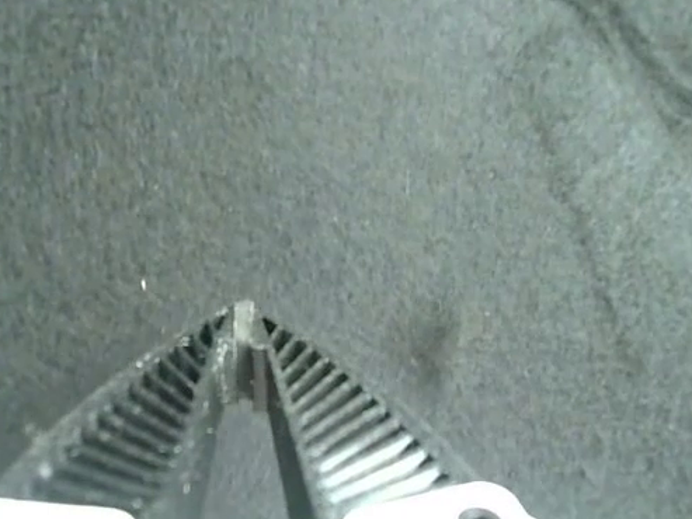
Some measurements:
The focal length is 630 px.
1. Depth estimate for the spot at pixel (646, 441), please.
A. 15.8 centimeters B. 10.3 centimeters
A. 15.8 centimeters
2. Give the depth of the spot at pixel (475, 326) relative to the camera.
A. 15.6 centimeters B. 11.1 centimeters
A. 15.6 centimeters
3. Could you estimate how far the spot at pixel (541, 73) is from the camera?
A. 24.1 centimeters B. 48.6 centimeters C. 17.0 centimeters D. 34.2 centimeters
C. 17.0 centimeters
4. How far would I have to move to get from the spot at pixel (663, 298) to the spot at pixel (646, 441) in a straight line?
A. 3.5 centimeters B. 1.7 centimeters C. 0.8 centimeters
A. 3.5 centimeters
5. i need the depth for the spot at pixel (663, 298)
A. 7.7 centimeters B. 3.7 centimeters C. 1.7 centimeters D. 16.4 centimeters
D. 16.4 centimeters
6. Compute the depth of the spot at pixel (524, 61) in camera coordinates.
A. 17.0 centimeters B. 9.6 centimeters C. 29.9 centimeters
A. 17.0 centimeters
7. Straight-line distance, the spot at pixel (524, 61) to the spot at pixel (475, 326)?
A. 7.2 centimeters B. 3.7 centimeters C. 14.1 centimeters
A. 7.2 centimeters
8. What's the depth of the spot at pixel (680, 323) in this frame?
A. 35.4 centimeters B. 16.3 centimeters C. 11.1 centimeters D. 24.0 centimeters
B. 16.3 centimeters
